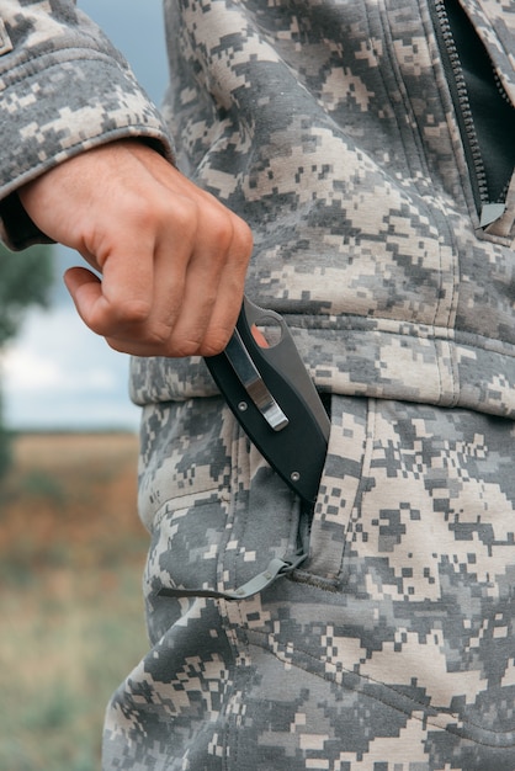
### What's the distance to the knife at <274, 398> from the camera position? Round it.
It's about 0.67 meters away.

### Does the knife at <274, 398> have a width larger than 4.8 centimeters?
no

